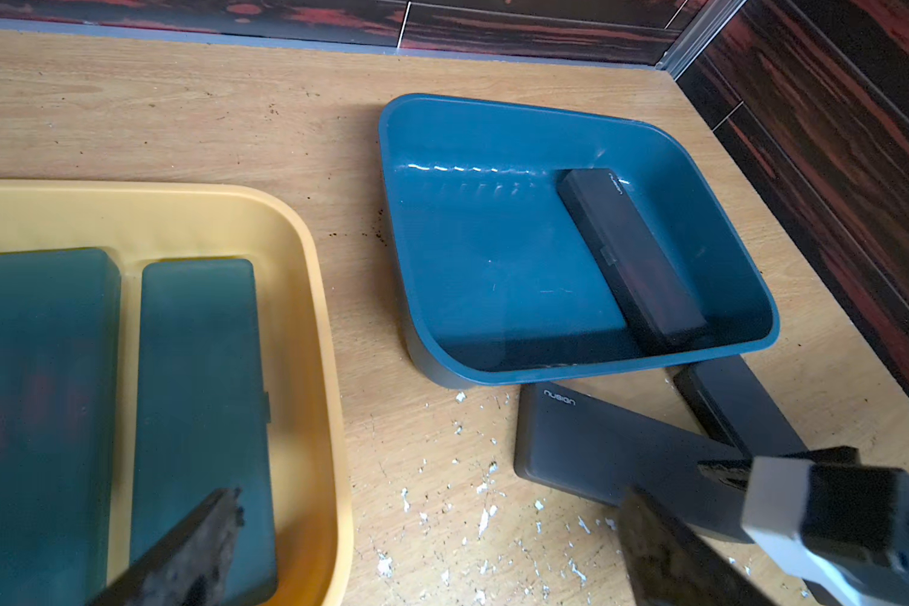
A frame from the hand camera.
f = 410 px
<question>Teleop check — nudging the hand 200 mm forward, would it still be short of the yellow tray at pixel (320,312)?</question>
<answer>no</answer>
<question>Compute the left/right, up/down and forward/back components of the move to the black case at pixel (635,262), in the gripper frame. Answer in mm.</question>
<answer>You'd move 216 mm to the right, 82 mm down and 305 mm forward.</answer>
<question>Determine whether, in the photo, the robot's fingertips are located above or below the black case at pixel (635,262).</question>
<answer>In the photo, the robot's fingertips are below the black case at pixel (635,262).</answer>
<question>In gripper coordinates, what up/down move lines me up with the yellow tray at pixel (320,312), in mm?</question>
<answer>It's 40 mm down.</answer>
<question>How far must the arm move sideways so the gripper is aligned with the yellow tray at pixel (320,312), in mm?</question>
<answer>Just about 58 mm to the left.</answer>
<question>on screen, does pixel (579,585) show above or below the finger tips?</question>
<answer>In the photo, pixel (579,585) is below the finger tips.</answer>
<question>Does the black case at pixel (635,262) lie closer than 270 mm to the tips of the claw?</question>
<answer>no</answer>
